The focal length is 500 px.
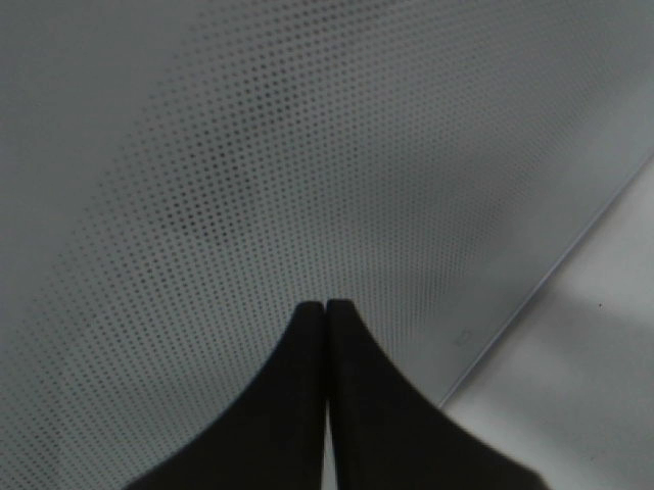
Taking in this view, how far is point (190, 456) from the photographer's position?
6.4 cm

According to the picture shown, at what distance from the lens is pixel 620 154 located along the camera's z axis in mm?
246

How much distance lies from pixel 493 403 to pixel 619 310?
76 millimetres

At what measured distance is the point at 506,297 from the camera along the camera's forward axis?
26.5 centimetres

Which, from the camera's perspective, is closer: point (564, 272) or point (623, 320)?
point (623, 320)

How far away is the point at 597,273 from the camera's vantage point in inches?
9.49

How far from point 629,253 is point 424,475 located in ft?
0.718

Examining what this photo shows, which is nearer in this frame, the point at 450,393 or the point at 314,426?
the point at 314,426

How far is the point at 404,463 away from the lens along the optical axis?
0.197 feet

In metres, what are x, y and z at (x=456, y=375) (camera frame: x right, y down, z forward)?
(0.071, 0.082, 0.273)

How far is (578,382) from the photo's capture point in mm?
233

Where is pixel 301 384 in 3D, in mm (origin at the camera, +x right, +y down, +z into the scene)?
(-4, 26, 82)

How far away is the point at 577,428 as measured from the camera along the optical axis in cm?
22.8

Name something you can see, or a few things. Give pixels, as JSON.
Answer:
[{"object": "door", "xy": [255, 154]}]

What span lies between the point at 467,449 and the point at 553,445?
0.204 meters

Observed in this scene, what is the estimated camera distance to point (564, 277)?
0.252 m

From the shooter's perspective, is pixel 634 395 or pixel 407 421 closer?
pixel 407 421
